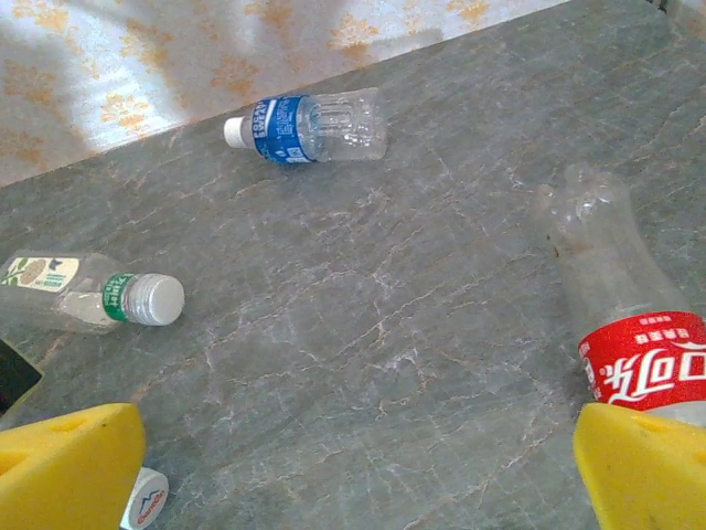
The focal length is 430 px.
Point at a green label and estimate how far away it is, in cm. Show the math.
Pixel: (114, 289)
Opposite edges: (113, 318), (120, 274)
Size in the image = √((120 - 113)² + (318 - 274)²) = 45 px
Real size ≈ 3.5 cm
Depth = focal length · real size / size in the image = 430 · 3.5 / 45 = 33.4 cm
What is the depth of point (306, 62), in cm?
50.4
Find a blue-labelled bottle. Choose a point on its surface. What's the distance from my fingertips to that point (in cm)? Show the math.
Where the fingertips would meet: at (359, 423), depth ≈ 9.3 cm
Blue-labelled bottle: at (292, 129), depth ≈ 38.9 cm
Ahead = object depth - fingertip depth = 38.9 - 9.3 = 29.6 cm
Right of the fingertips ≈ -5.9 cm
Down from the fingertips ≈ -15.4 cm
Total distance = √(ahead² + right² + down²) = √(29.6² + (-5.9)² + (-15.4)²) = 33.9 cm
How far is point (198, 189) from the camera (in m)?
0.458
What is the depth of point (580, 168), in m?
0.355
